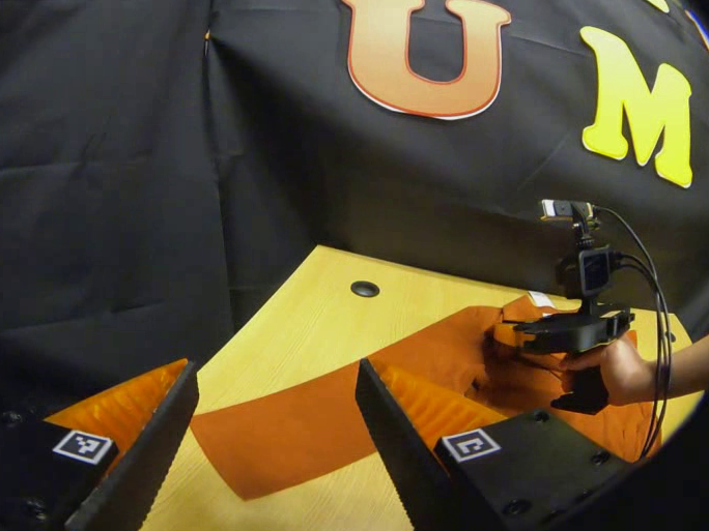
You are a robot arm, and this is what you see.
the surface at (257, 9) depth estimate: 438mm
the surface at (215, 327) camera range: 756mm
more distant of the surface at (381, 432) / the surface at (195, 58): the surface at (195, 58)
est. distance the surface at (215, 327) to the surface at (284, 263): 257mm
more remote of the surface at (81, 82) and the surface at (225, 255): the surface at (225, 255)
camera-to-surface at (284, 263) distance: 752mm
